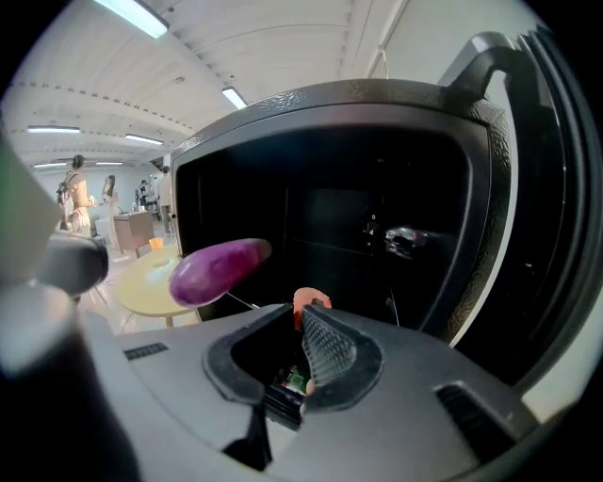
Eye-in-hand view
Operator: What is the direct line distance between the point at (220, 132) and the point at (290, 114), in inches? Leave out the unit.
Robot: 3.3
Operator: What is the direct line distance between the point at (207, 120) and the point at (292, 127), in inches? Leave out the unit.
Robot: 170.6
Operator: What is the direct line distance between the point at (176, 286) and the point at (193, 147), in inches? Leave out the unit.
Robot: 6.6
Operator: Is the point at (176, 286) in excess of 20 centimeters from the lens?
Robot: no
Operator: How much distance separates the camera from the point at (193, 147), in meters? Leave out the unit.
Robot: 0.141
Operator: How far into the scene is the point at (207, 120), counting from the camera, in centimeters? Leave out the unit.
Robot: 255.7
